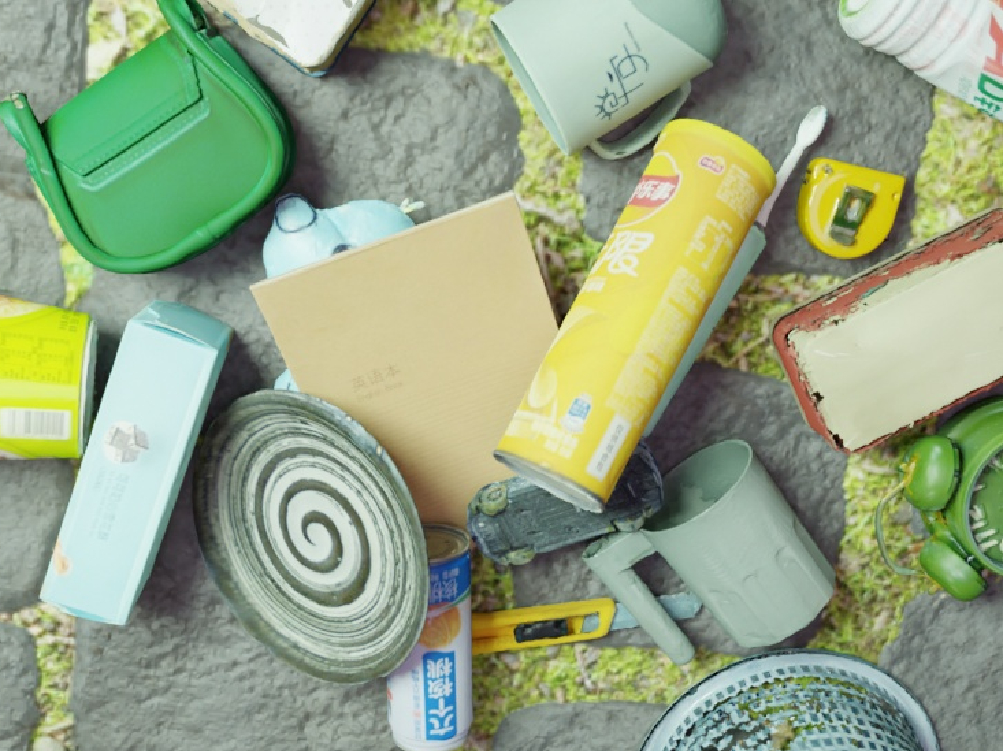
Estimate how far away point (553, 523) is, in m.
0.734
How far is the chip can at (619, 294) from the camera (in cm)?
69.6
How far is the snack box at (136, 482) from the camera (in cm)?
71.2
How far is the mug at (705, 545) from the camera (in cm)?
77.6
